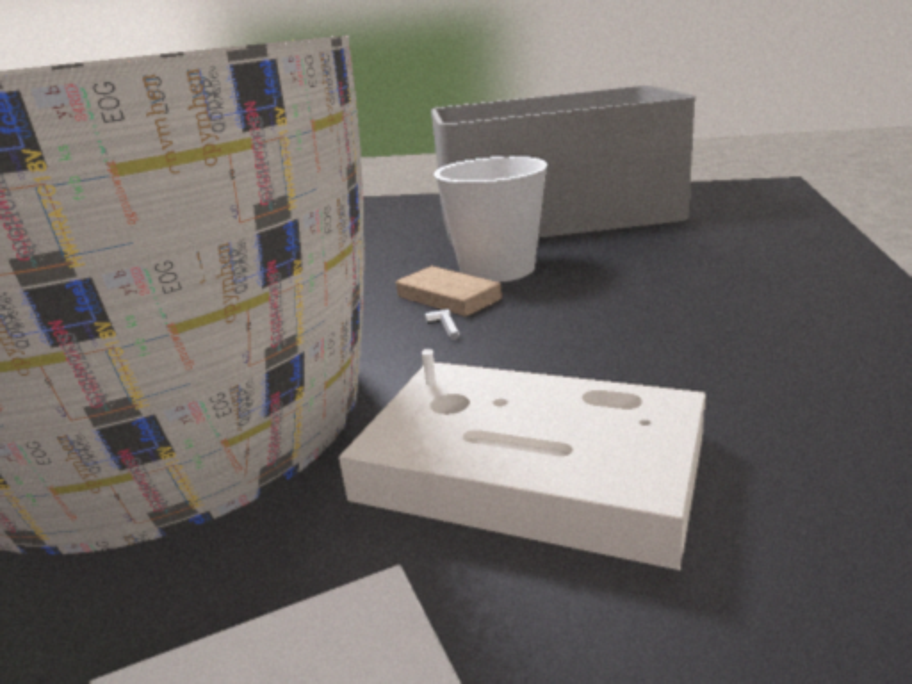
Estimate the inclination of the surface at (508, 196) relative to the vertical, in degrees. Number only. 9
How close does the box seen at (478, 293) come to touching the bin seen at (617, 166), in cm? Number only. 8.7
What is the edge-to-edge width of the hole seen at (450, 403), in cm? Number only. 1.9
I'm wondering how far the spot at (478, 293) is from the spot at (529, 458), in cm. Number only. 20.9
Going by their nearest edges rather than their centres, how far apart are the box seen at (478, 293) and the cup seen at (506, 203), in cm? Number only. 1.5
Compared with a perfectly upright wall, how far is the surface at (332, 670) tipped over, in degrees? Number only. 90
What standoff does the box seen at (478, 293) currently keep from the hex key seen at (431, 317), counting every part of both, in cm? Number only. 0.6
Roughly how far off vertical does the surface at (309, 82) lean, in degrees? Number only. 1
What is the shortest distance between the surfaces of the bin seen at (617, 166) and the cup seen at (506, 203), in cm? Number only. 2.8
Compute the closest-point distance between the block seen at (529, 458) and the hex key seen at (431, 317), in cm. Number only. 7.1
